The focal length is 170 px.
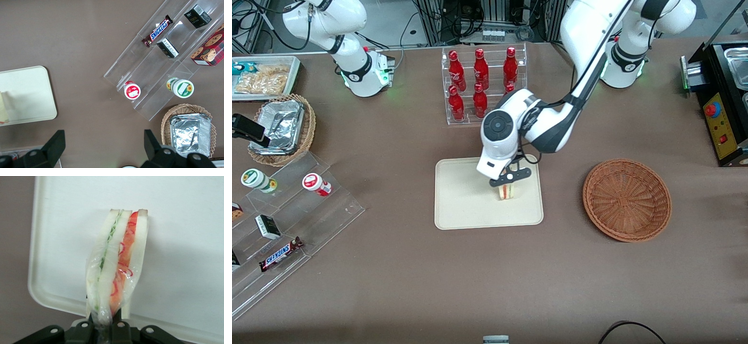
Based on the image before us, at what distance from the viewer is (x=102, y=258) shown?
0.151 metres

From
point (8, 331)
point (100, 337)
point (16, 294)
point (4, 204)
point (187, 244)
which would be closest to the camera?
point (100, 337)

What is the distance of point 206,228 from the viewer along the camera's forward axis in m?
0.221

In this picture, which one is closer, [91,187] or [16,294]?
[91,187]

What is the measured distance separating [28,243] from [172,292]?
22.8 centimetres

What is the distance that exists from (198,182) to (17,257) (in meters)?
0.278

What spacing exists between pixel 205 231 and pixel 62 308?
24.3 centimetres

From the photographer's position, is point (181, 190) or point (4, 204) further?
point (4, 204)

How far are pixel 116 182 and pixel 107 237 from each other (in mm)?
94

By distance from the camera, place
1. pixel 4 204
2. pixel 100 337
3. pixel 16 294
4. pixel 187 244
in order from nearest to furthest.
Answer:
pixel 100 337 → pixel 187 244 → pixel 4 204 → pixel 16 294

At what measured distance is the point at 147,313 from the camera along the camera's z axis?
273 millimetres

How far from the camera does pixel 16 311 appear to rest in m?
0.306

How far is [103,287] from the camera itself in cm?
13.4

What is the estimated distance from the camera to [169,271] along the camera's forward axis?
246 millimetres

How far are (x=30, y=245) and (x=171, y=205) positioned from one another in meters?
0.211

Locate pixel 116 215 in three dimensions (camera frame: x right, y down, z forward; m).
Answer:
(0.006, -0.050, 0.196)

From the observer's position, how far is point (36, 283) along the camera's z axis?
0.281m

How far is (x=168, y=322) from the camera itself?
10.73 inches

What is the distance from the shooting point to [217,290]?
0.245 metres

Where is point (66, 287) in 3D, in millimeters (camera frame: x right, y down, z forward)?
(-71, 44, 278)

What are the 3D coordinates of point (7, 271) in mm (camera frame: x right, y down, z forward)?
(-166, 19, 284)

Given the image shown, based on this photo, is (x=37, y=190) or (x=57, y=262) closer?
(x=37, y=190)

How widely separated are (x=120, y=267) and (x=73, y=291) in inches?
6.05
